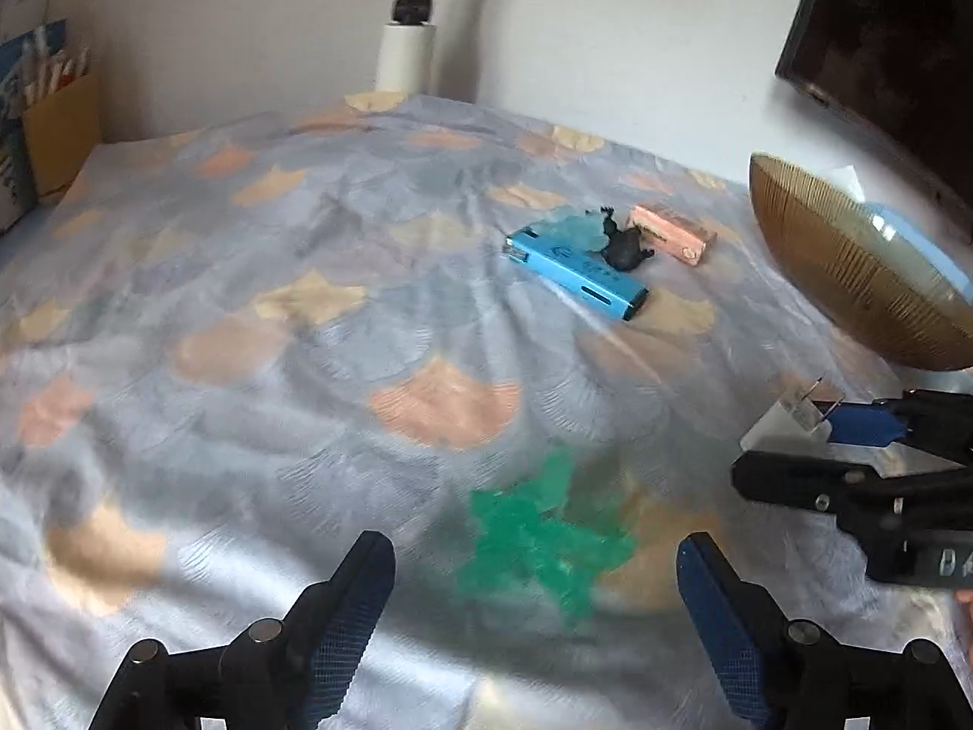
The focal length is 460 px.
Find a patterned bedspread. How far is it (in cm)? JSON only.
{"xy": [235, 334], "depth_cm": 17.1}
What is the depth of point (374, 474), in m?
0.147
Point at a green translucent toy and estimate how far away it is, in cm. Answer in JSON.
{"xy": [536, 545], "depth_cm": 14.2}
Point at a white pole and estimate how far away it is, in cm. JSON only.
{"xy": [408, 28], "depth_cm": 26.0}
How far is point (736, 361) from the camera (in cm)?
22.8
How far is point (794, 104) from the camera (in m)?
0.412
